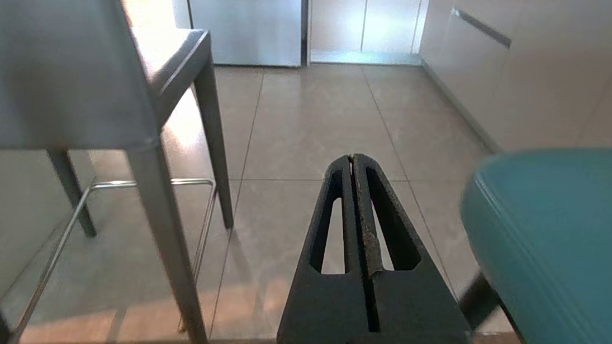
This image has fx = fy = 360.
**camera to pixel column 252, row 95 distance pls
Options: 0.903 metres | 1.931 metres**
1.931 metres

**Where along the depth axis is pixel column 359, row 92, counting from the camera?
Options: 1.380 metres | 2.012 metres**
2.012 metres

**Tell me: pixel column 555, row 288 or pixel column 458, row 27, which is nearer the camera?
Options: pixel column 458, row 27 | pixel column 555, row 288**
pixel column 555, row 288

